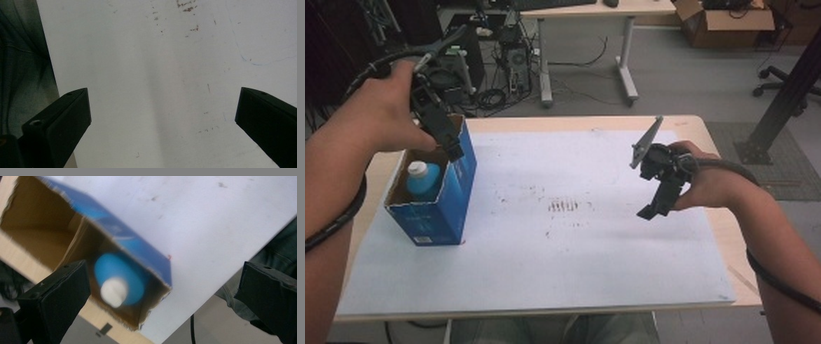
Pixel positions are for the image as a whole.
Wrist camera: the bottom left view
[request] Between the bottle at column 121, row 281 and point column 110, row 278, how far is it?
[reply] 0.014 meters
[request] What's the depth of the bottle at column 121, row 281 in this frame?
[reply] 0.189 meters
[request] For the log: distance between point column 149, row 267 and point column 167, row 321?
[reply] 0.257 meters
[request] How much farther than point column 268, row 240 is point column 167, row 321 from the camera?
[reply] 0.073 meters
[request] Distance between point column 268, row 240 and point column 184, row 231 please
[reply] 0.185 meters
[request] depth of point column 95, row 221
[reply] 0.202 meters
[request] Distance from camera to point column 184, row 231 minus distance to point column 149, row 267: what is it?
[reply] 0.139 meters
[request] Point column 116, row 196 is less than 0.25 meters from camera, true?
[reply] nope
